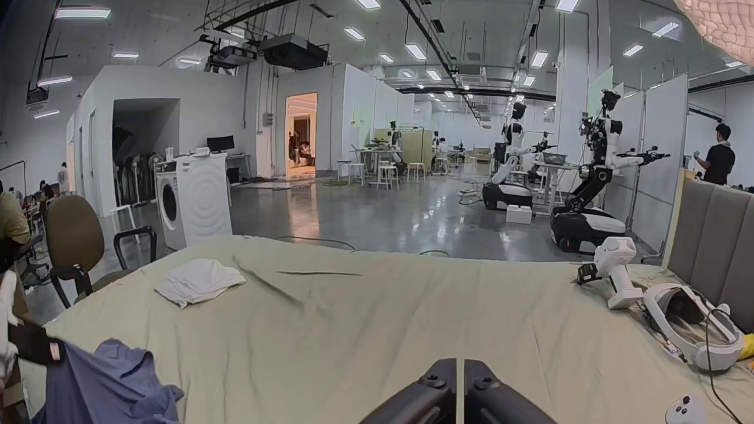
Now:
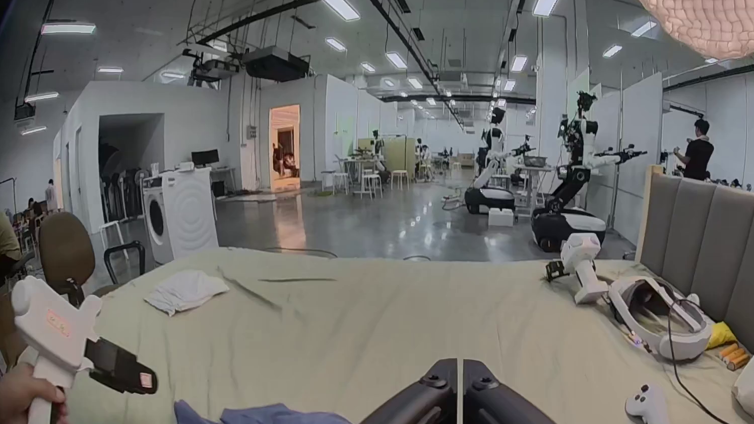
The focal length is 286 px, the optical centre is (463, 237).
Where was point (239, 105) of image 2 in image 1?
[256, 92]
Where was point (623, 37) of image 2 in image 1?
[645, 37]
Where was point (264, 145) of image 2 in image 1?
[280, 133]
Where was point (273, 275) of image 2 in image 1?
[292, 267]
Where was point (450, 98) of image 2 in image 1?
[468, 91]
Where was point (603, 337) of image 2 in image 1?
[639, 345]
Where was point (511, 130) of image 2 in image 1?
[529, 126]
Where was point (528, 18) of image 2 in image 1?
[550, 14]
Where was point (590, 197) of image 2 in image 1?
[609, 198]
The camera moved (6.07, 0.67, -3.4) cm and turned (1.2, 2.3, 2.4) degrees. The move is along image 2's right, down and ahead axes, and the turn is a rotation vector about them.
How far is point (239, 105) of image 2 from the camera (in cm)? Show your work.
In image 1: (256, 92)
Lens distortion: too large to triangulate
Depth ≈ 508.9 cm
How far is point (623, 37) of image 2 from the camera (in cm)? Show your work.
In image 1: (645, 37)
Lens distortion: too large to triangulate
Depth ≈ 511.3 cm
